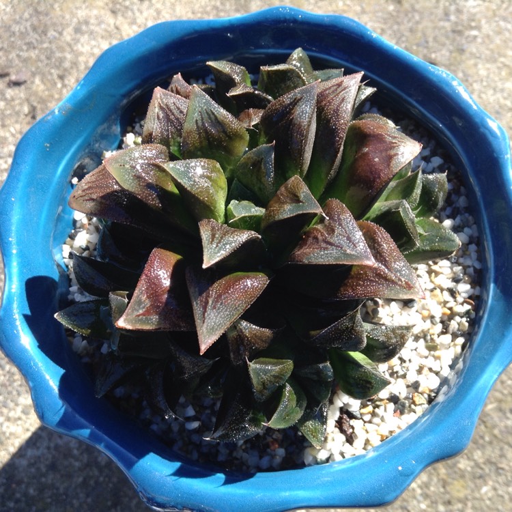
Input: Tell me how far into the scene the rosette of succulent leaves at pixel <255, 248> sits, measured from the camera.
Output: 19.5 centimeters.
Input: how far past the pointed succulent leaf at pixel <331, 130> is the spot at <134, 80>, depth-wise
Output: 5.3 centimeters.
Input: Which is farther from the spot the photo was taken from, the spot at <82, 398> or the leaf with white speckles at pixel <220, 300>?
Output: The spot at <82, 398>.
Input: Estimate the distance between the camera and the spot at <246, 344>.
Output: 19.9 centimeters.
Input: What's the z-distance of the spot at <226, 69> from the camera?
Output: 23.0 centimeters.
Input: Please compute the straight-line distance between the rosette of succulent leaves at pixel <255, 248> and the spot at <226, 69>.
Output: 5.9 centimeters.
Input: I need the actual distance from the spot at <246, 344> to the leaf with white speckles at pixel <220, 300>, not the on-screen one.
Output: 1.6 centimeters.
